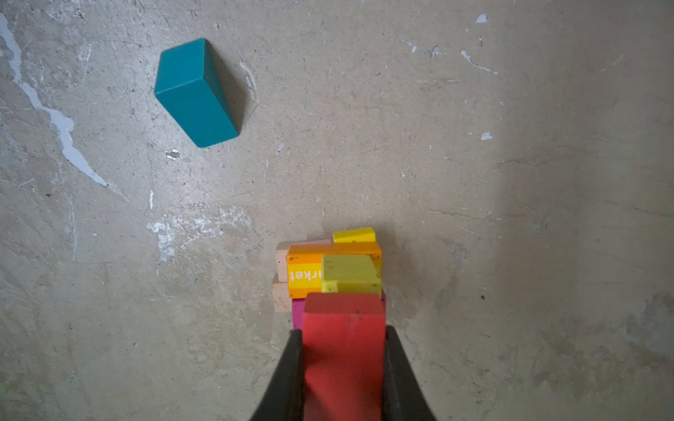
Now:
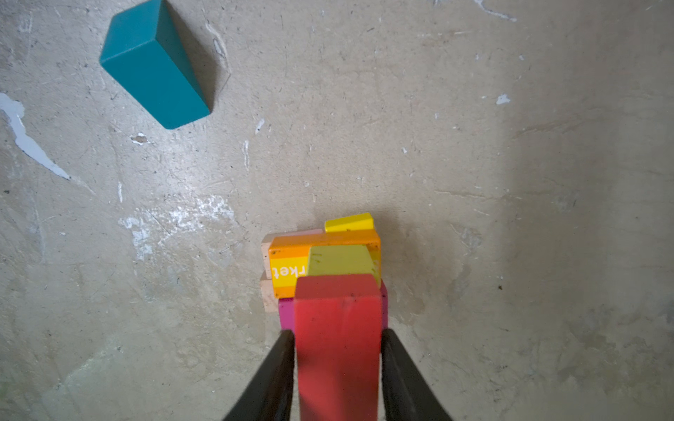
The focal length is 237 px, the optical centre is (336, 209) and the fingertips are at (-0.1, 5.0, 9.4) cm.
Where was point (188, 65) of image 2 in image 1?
[223, 96]
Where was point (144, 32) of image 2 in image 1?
[192, 71]
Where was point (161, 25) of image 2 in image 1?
[206, 64]
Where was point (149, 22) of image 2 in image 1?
[196, 62]
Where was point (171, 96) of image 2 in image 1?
[208, 122]
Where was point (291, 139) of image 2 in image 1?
[306, 161]
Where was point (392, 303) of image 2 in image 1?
[388, 309]
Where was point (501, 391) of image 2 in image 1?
[483, 393]
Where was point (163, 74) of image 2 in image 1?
[204, 104]
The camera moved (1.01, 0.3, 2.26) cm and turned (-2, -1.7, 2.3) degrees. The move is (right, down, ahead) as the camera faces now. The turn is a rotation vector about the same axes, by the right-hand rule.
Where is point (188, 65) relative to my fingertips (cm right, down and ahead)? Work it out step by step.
In image 1: (223, 96)
Lens distortion: small
With the camera's turn undone = (223, 96) rotated by (2, 1.7, -2.3) degrees = (225, 92)
Parallax in x = 225 − 188 = 37 px
Pixels from centre = 225 − 336 = -111 px
Depth = (focal length × move right − pixels from centre × move ahead) ÷ parallax = (237 × 1.01 − (-111) × 2.26) ÷ 37 = (239.37 − (-250.86)) ÷ 37 = 490.23 ÷ 37 = 13.2 cm
Right of the camera ≈ -8.3 cm
Down from the camera ≈ -7.5 cm
Offset = (right, down, depth) − fingertips = (-8.3, -7.5, 13.2) − (-0.1, 5.0, 9.4) = (-8.2, -12.5, 3.8) cm
Between the fingers? no
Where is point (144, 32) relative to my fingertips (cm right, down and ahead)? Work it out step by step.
In image 1: (192, 71)
Lens distortion: small
With the camera's turn undone = (192, 71) rotated by (2, 1.7, -2.3) degrees = (193, 68)
Parallax in x = 193 − 144 = 49 px
Pixels from centre = 193 − 336 = -143 px
Depth = (focal length × move right − pixels from centre × move ahead) ÷ parallax = (237 × 1.01 − (-143) × 2.26) ÷ 49 = (239.37 − (-323.18)) ÷ 49 = 562.55 ÷ 49 = 11.5 cm
Right of the camera ≈ -9.4 cm
Down from the camera ≈ -8.1 cm
Offset = (right, down, depth) − fingertips = (-9.4, -8.1, 11.5) − (-0.1, 5.0, 9.4) = (-9.3, -13.1, 2.1) cm
Between the fingers? no
